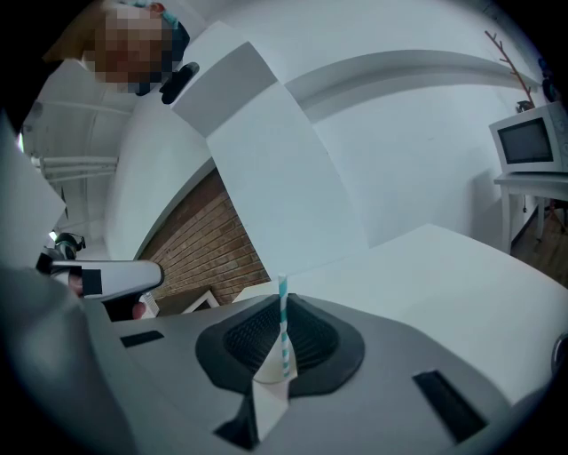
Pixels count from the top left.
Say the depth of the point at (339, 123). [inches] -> 19 inches
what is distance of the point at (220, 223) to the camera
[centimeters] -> 77 centimeters
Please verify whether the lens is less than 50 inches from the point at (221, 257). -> Yes
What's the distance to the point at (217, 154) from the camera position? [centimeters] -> 49 centimeters
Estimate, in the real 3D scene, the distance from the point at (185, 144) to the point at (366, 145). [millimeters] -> 934 millimeters
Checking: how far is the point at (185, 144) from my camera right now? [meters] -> 0.58 meters
